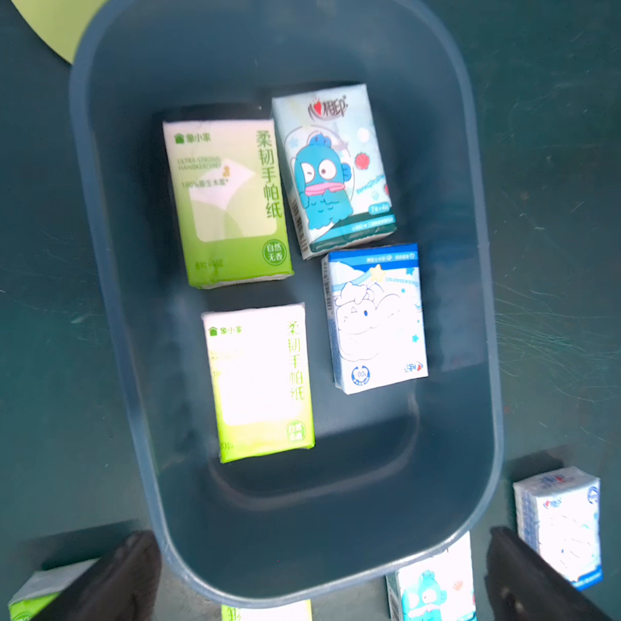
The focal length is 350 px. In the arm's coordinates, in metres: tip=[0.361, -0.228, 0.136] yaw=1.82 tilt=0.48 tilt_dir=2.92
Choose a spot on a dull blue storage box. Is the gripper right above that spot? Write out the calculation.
Dull blue storage box: at (275, 529)
Spot straight below the gripper: (284, 423)
Error right in the image ≈ -0.003 m
Error up in the image ≈ -0.061 m
Image right, in the arm's axes = (cos(yaw), sin(yaw)) = (cos(1.82), sin(1.82)) = (-0.247, 0.969)
Image up, in the arm's axes = (-sin(yaw), cos(yaw)) = (-0.969, -0.247)
Move = error right × image right + error up × image up = -0.003 × (-0.247, 0.969) + (-0.061) × (-0.969, -0.247) = (0.060, 0.012) m
New position = tip + move = (0.361, -0.228) + (0.060, 0.012) = (0.421, -0.216) m
Distance to move = √(0.060² + 0.012²) = 0.061 m
Lined up (within 0.02 m)? 0.061 ≥ 0.02, so no
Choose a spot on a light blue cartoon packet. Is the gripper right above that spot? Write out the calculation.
Light blue cartoon packet: at (324, 121)
Spot straight below the gripper: (284, 423)
Error right in the image ≈ 0.020 m
Error up in the image ≈ 0.144 m
Image right, in the arm's axes = (cos(yaw), sin(yaw)) = (cos(1.82), sin(1.82)) = (-0.247, 0.969)
Image up, in the arm's axes = (-sin(yaw), cos(yaw)) = (-0.969, -0.247)
Move = error right × image right + error up × image up = 0.020 × (-0.247, 0.969) + 0.144 × (-0.969, -0.247) = (-0.144, -0.016) m
New position = tip + move = (0.361, -0.228) + (-0.144, -0.016) = (0.217, -0.244) m
Distance to move = √((-0.144)² + (-0.016)²) = 0.145 m
Lined up (within 0.02 m)? 0.145 ≥ 0.02, so no
